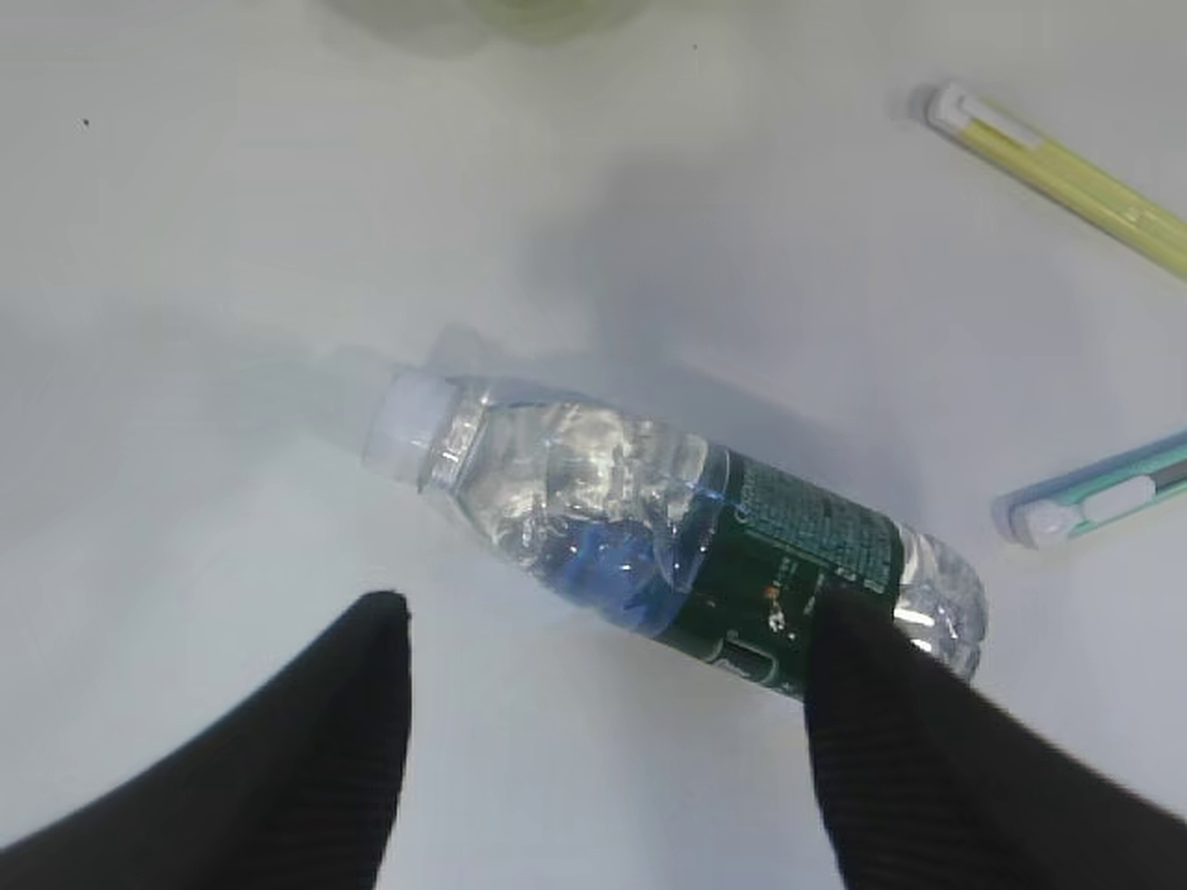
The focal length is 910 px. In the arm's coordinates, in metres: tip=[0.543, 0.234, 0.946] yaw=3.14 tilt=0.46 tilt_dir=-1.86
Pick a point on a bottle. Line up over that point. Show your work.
Bottle: pixel (698, 547)
Spot straight below the gripper: (537, 563)
Offset right in the picture: about 0.042 m
Offset up in the picture: about 0.005 m
Picture right, in the arm's axes = (cos(yaw), sin(yaw)) = (cos(3.14), sin(3.14)) = (-1.000, 0.002)
Picture up, in the arm's axes = (-sin(yaw), cos(yaw)) = (-0.002, -1.000)
Move = offset right * picture right + offset up * picture up = 0.042 * (-1.000, 0.002) + 0.005 * (-0.002, -1.000) = (-0.042, -0.005) m
Target = tip + move = (0.543, 0.234) + (-0.042, -0.005) = (0.501, 0.229) m
Distance to move = sqrt((-0.042)^2 + (-0.005)^2) = 0.042 m
Lined up before moving (within 0.02 m)? 0.042 >= 0.02, so no
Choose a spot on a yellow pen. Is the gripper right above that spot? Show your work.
Yellow pen: pixel (978, 125)
Spot straight below the gripper: (537, 563)
Offset right in the picture: about 0.150 m
Offset up in the picture: about 0.143 m
Picture right, in the arm's axes = (cos(yaw), sin(yaw)) = (cos(3.14), sin(3.14)) = (-1.000, 0.002)
Picture up, in the arm's axes = (-sin(yaw), cos(yaw)) = (-0.002, -1.000)
Move = offset right * picture right + offset up * picture up = 0.150 * (-1.000, 0.002) + 0.143 * (-0.002, -1.000) = (-0.150, -0.143) m
Target = tip + move = (0.543, 0.234) + (-0.150, -0.143) = (0.393, 0.091) m
Distance to move = sqrt((-0.150)^2 + (-0.143)^2) = 0.207 m
Lined up (within 0.02 m)? 0.207 >= 0.02, so no
